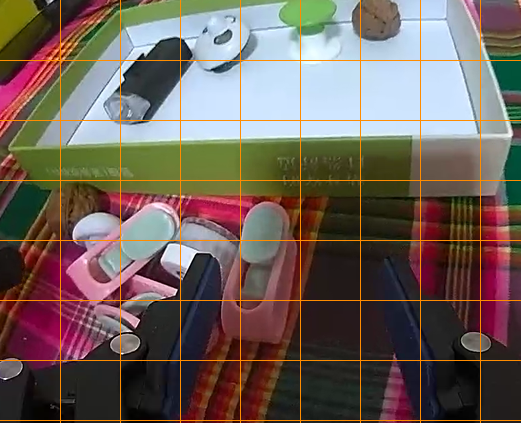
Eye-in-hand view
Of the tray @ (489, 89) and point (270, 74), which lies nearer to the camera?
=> the tray @ (489, 89)
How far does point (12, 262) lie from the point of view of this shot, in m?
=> around 0.153 meters
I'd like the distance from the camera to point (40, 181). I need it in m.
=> around 0.214 meters
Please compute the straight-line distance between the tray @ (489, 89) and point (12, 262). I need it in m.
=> around 0.214 meters
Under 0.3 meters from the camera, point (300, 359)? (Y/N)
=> Y
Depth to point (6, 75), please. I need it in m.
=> around 0.336 meters
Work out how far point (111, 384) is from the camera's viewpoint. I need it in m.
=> around 0.069 meters
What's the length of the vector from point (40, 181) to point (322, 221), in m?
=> around 0.163 meters
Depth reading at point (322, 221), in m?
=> around 0.164 meters
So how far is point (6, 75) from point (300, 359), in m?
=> around 0.383 meters
